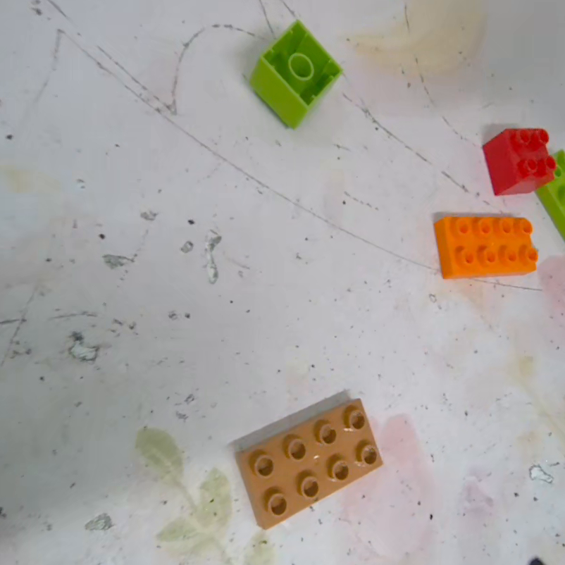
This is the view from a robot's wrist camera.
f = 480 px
With the gripper opened to 0.09 meters, will the green square at pixel (296, 70) fit between the fingers? Answer in JSON.
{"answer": true}

How far is it from the red square at pixel (522, 167) over to the green square at pixel (296, 70) (m)? No need to be exact. Answer in JSON.
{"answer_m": 0.14}

would the red square at pixel (522, 167) be more than 0.021 meters across
Answer in JSON.
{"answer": true}

What is the depth value of the red square at pixel (522, 167) (m)? No need to be exact. Answer in JSON.
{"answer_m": 0.28}

